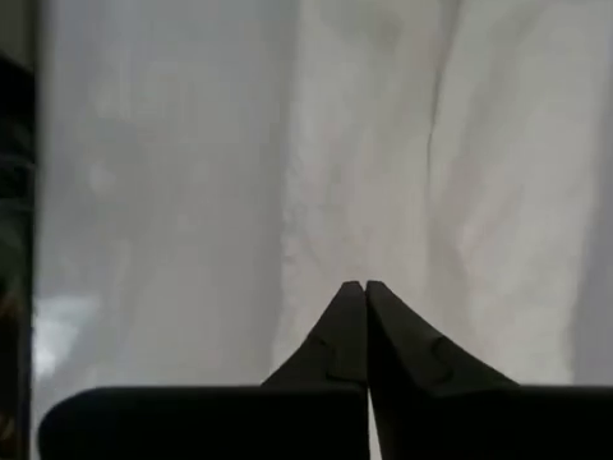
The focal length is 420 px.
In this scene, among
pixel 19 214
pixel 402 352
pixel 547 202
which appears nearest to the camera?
pixel 402 352

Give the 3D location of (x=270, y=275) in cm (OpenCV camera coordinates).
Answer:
(-3.1, 3.9, 36.1)

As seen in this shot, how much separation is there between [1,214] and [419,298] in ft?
1.280

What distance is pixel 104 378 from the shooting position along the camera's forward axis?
1.355 ft

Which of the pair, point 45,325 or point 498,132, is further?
point 45,325

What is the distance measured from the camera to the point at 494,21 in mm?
300

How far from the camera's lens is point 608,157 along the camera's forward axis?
0.937ft

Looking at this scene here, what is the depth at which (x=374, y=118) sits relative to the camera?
1.074 feet

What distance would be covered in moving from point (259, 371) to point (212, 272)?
9.7 cm

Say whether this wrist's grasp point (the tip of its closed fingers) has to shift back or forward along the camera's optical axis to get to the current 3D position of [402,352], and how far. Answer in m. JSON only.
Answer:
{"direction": "back", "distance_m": 0.040}

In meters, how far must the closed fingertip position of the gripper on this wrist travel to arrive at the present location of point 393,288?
0.229

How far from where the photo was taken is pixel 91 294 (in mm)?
414

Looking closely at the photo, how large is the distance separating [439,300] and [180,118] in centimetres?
27.6

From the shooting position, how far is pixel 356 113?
0.331 m

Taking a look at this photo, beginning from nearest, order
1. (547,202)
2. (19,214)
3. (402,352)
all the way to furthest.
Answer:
(402,352) → (547,202) → (19,214)

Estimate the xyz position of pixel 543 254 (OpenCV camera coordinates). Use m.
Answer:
(0.175, 0.018, 0.298)

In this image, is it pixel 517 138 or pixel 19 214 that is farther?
pixel 19 214

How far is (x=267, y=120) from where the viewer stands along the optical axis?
0.353 m

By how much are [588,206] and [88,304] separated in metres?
0.447

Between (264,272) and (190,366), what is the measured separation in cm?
11.6

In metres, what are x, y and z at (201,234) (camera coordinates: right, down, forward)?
(-0.095, 0.004, 0.378)

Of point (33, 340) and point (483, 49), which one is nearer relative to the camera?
point (483, 49)

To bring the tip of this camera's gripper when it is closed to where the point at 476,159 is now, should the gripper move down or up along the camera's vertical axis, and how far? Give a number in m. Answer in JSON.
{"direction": "up", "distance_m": 0.073}

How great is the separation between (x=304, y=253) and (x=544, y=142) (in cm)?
20.2

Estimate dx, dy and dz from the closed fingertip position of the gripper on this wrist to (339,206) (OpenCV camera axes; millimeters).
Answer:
(12, -38, 230)

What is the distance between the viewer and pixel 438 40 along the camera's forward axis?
0.311m

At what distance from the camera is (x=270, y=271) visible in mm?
361
